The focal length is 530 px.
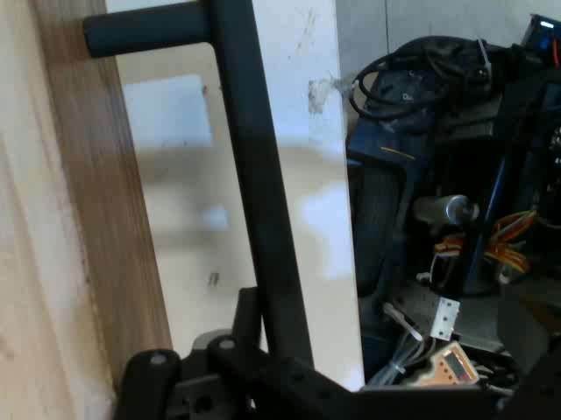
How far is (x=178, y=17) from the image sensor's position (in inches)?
6.38

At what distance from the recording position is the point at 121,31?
0.164 m

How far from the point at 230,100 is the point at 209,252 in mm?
113

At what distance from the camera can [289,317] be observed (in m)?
0.172

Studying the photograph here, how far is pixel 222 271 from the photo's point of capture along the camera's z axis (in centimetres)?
25.7

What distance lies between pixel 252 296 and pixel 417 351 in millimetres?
518

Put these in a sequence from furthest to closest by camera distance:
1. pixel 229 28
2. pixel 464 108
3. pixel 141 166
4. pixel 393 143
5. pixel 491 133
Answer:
pixel 393 143, pixel 464 108, pixel 491 133, pixel 141 166, pixel 229 28

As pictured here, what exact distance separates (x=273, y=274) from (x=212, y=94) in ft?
0.380

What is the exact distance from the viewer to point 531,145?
0.520 metres

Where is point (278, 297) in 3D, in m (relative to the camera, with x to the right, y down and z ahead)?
(-0.001, 0.029, 0.170)

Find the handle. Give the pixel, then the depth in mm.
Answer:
[254, 175], 163 mm

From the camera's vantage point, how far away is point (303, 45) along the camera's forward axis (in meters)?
0.254

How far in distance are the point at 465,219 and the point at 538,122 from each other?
12.0 centimetres

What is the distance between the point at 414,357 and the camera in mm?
644

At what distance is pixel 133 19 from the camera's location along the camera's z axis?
163 mm

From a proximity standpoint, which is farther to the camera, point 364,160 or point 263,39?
point 364,160

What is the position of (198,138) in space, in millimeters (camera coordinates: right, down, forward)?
(-39, -34, 252)
